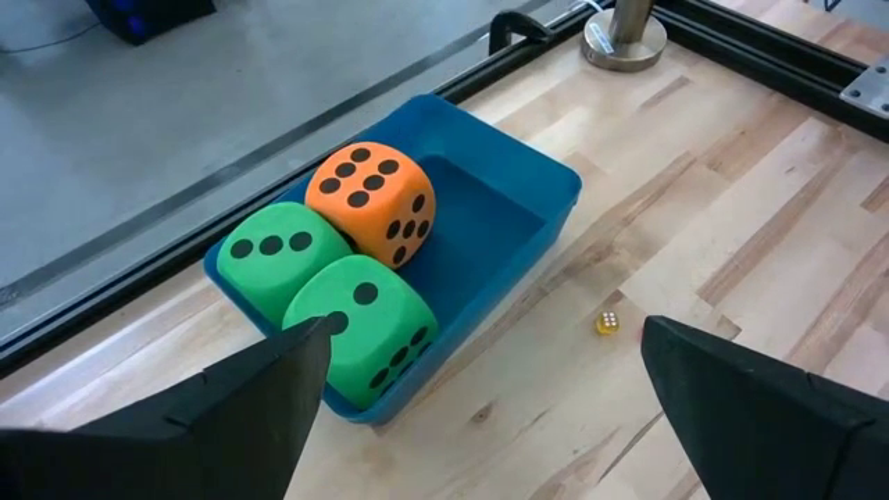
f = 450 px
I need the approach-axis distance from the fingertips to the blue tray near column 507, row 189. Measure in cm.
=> 33.0 cm.
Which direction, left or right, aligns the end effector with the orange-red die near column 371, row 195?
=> Left.
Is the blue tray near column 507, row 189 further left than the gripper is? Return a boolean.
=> False
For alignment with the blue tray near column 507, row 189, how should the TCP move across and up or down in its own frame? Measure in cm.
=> Right by 4.5 cm / down by 3.4 cm.
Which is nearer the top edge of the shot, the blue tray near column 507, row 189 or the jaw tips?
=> The blue tray near column 507, row 189.
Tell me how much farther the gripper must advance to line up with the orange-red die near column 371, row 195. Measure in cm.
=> 23.8 cm.
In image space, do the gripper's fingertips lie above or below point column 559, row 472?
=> Above.
